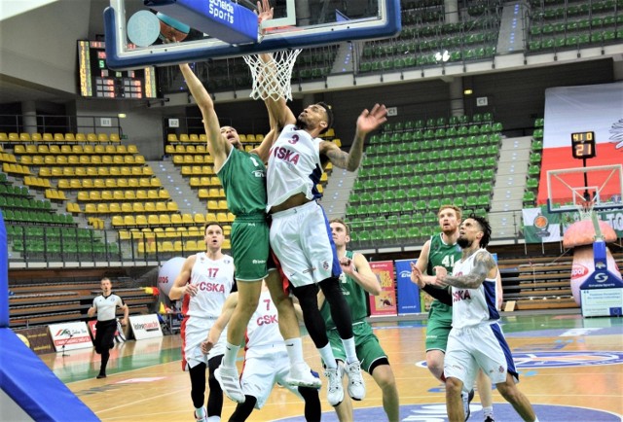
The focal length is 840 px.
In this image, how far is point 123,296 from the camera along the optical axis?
24.7 m

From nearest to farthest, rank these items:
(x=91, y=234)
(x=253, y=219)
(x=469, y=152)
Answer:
(x=253, y=219), (x=91, y=234), (x=469, y=152)

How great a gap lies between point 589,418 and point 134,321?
1759cm

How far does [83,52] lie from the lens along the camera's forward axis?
97.5 ft

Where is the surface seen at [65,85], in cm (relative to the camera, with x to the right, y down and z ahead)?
(-888, -456, 3052)

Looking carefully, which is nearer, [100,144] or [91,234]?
[91,234]

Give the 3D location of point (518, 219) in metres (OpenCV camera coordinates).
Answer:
(6.25, 0.25, 25.52)

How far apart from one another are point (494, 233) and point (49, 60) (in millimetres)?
16455

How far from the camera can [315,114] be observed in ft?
20.5

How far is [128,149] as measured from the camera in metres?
31.5

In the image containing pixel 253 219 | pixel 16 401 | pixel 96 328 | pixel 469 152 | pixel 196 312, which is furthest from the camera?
pixel 469 152

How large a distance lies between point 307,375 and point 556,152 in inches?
975

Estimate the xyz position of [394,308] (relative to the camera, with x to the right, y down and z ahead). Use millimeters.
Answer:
(2540, 2986, 25766)

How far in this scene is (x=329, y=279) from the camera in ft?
19.6

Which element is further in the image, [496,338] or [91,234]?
[91,234]

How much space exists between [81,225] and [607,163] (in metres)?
17.4

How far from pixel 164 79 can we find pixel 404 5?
966 cm

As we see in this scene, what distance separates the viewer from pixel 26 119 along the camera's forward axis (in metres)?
31.7

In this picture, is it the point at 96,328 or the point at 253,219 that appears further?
the point at 96,328

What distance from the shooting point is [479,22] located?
104 ft

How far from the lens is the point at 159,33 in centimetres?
686

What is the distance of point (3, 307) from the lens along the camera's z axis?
14.8 ft

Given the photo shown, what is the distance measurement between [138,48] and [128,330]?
18316 millimetres
